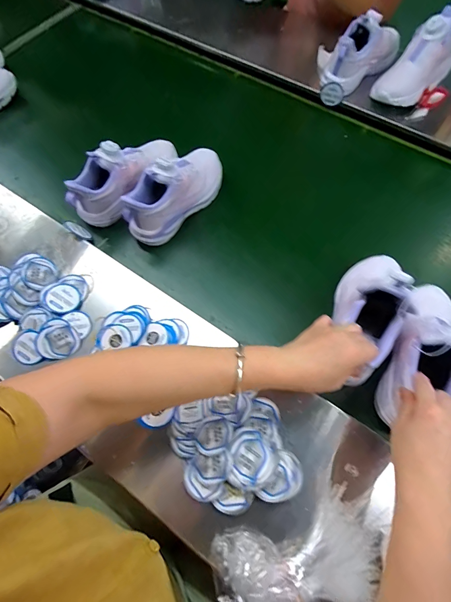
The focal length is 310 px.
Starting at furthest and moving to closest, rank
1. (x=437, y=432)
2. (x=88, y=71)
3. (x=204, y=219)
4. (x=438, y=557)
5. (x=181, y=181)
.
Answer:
(x=88, y=71)
(x=204, y=219)
(x=181, y=181)
(x=437, y=432)
(x=438, y=557)

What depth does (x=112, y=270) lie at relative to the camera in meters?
0.501

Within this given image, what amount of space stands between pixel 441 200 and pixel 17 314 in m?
0.765

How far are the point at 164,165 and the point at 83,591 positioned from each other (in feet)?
1.644

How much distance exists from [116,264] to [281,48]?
0.826 meters

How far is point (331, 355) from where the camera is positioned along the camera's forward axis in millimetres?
338

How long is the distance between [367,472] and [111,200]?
55.8 cm

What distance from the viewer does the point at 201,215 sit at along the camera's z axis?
22.28 inches

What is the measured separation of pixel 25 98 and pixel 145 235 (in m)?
0.441

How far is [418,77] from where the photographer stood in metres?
0.584

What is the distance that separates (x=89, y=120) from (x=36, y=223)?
43.3 centimetres

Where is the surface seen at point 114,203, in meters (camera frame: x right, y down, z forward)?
(-0.193, -0.170, 0.537)

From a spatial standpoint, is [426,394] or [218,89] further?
[218,89]

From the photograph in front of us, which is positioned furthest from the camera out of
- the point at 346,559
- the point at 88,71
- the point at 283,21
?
the point at 283,21

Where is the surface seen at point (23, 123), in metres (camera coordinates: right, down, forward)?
(-0.435, -0.382, 0.664)

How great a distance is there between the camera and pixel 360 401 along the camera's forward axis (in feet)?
1.542

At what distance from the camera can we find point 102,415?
290 mm

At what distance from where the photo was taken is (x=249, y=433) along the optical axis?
38.6 cm

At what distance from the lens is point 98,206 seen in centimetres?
52.5

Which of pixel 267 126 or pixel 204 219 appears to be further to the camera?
pixel 267 126

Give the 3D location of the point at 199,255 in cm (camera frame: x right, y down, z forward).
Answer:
(-4.7, -8.3, 56.9)

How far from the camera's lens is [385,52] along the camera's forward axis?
640 millimetres
